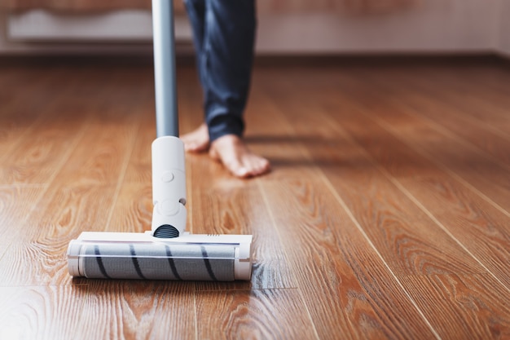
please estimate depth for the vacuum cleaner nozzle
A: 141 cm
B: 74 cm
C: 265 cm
A

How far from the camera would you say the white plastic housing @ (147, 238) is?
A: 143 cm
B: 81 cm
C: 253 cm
A

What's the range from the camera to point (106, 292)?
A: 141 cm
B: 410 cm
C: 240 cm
A

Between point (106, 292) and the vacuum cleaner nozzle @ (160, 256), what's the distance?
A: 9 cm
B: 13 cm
A

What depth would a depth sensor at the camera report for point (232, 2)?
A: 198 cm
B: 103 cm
A

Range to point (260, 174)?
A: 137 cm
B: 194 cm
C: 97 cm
B

